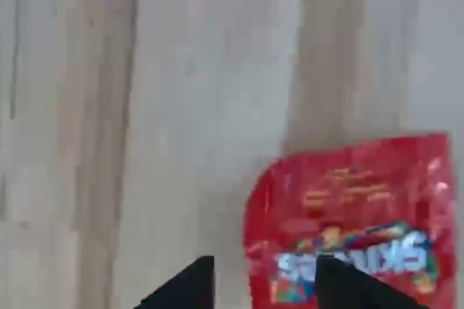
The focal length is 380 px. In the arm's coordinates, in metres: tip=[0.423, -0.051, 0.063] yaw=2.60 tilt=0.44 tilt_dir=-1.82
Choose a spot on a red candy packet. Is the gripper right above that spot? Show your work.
Red candy packet: at (354, 235)
Going straight down, the gripper lands at: (275, 265)
Offset right in the picture ≈ 0.031 m
Offset up in the picture ≈ 0.013 m
Picture right, in the arm's axes = (cos(yaw), sin(yaw)) = (cos(2.60), sin(2.60)) = (-0.857, 0.516)
Picture up, in the arm's axes = (-sin(yaw), cos(yaw)) = (-0.516, -0.857)
Move = offset right · picture right + offset up · picture up = 0.031 · (-0.857, 0.516) + 0.013 · (-0.516, -0.857) = (-0.033, 0.005) m
Target = tip + move = (0.423, -0.051) + (-0.033, 0.005) = (0.390, -0.046) m
Length of the move = √((-0.033)² + 0.005²) = 0.033 m
Lined up (within 0.02 m)? 0.033 ≥ 0.02, so no
